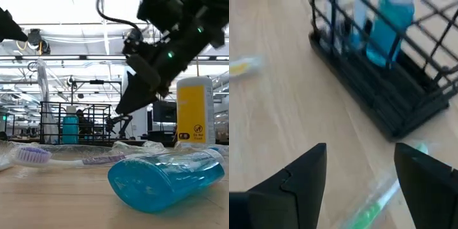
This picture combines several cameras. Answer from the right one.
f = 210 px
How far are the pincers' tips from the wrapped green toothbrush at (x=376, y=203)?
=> about 8.5 centimeters
